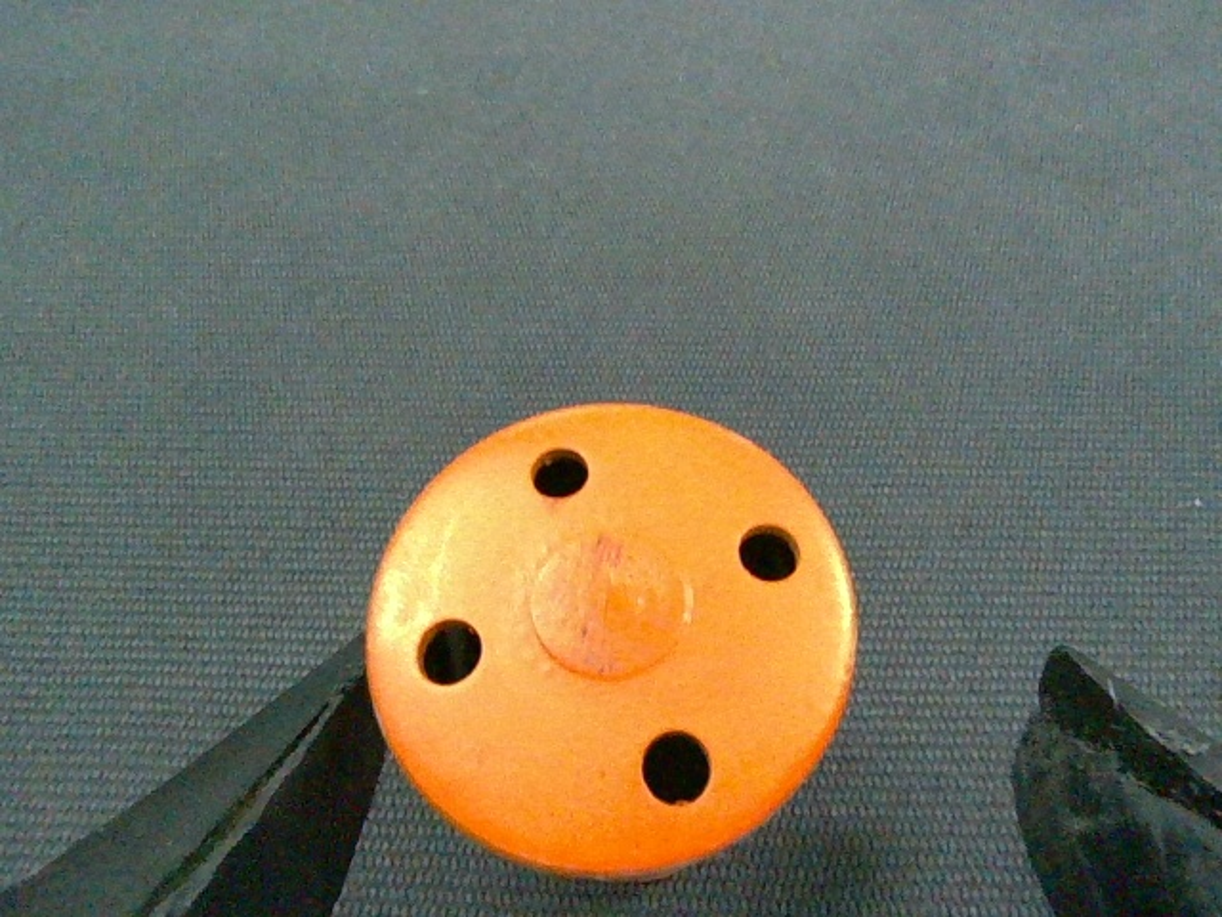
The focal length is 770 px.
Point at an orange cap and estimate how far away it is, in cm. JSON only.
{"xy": [611, 660], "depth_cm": 7.1}
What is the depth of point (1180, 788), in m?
0.072
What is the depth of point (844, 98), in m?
0.250
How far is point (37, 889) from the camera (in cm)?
6.2
